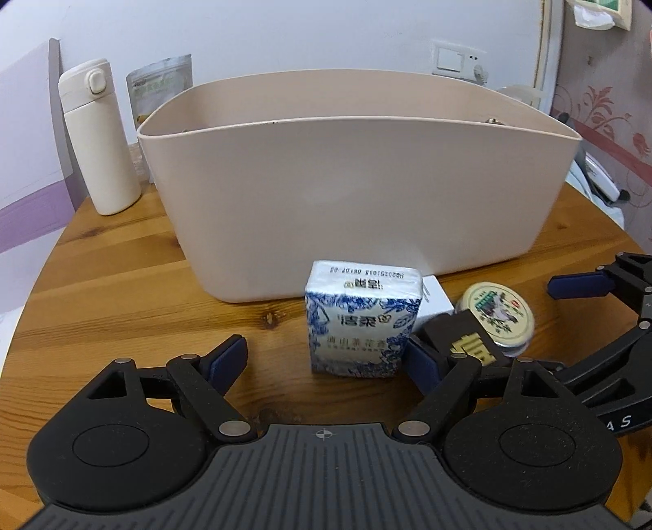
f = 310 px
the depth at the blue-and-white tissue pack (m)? From the lens, the blue-and-white tissue pack is about 0.119 m away.
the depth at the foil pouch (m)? From the lens, the foil pouch is about 0.288 m away.
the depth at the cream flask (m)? From the lens, the cream flask is about 0.232 m away.
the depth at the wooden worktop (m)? From the lens, the wooden worktop is about 0.198 m away.
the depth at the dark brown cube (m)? From the lens, the dark brown cube is about 0.138 m away.
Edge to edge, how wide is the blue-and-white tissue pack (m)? The blue-and-white tissue pack is roughly 0.044 m across.
